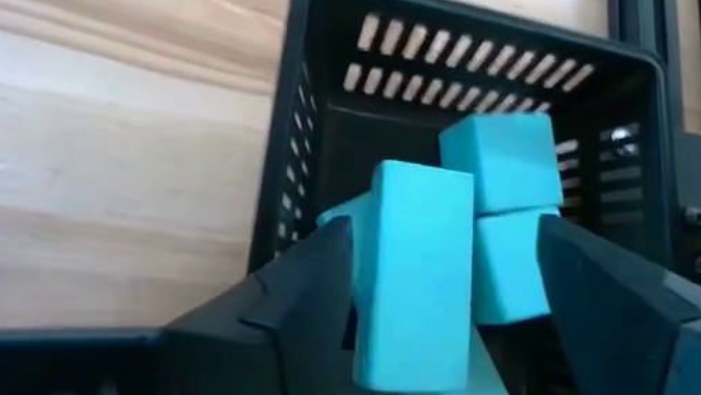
In a selfie-style mirrored version of this photo, is the teal block located at <497, 147> on the right side?
Answer:
no
To put the teal block located at <497, 147> dead centre, is aiming the camera a bit more to the right the correct fix?
Answer:
yes
